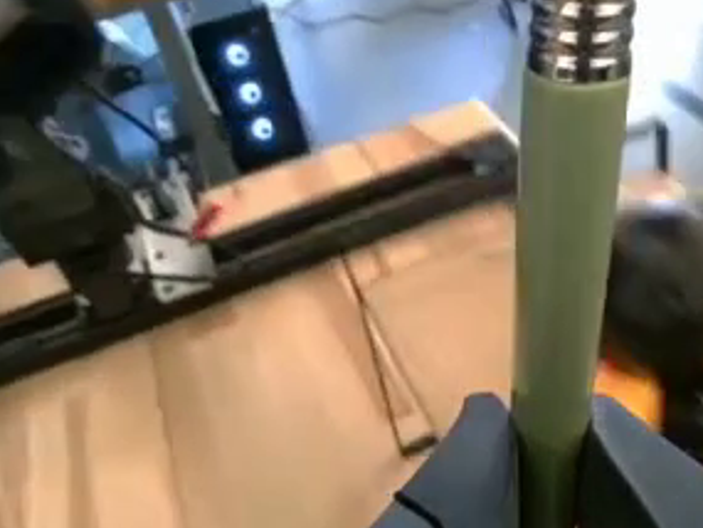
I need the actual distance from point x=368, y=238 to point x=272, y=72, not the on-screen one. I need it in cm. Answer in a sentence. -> The straight-line distance between point x=368, y=238 and point x=272, y=72 is 178.4 cm.
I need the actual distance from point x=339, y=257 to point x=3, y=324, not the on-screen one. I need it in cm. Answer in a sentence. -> The straight-line distance between point x=339, y=257 and point x=3, y=324 is 28.3 cm.
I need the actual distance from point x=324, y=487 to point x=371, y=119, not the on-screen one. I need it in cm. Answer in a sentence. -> The straight-line distance between point x=324, y=487 and point x=371, y=119 is 223.4 cm.
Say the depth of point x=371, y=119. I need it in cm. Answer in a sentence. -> Point x=371, y=119 lies at roughly 267.4 cm from the camera.
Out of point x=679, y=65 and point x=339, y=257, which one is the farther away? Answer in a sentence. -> Of point x=679, y=65 and point x=339, y=257, the one sitting further away is point x=679, y=65.
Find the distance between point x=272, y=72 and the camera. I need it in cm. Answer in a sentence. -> The camera sees point x=272, y=72 at a depth of 241.2 cm.
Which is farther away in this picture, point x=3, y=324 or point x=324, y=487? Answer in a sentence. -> Between point x=3, y=324 and point x=324, y=487, the greater distance from the camera belongs to point x=3, y=324.
